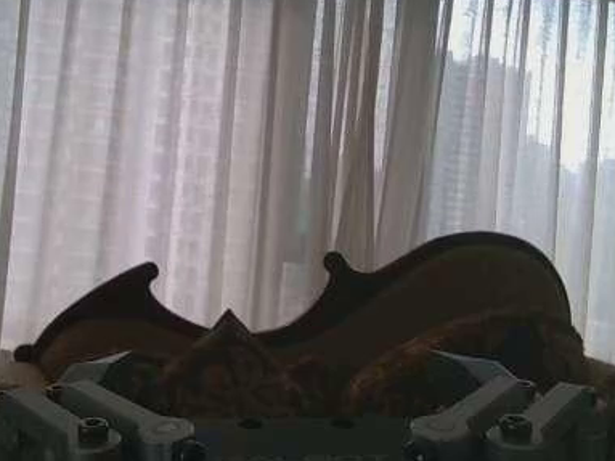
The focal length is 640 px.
### the surface at (509, 325) vs the surface at (424, 106), which is further away
surface at (424, 106)

### Let me check the distance from the surface at (424, 106) to the surface at (509, 325). In cm, please. Digits only.
114

### How far is the surface at (81, 257) from where the picture was taken? In cm, please. Digits only.
225

### Does the surface at (382, 214) lie farther from the camera than the surface at (466, 278)? Yes or no?
yes

### how far apart the surface at (81, 257) and the surface at (276, 151)
In cm, please. Digits only.
84

### Estimate the distance between the camera and the surface at (276, 151). In cm, please. Digits only.
243

### Distance from the surface at (382, 214) to the surface at (466, 278)? In cm, please. Digits only.
68

### How far does the camera sit from the surface at (153, 187)? In cm, please. Digits only.
231

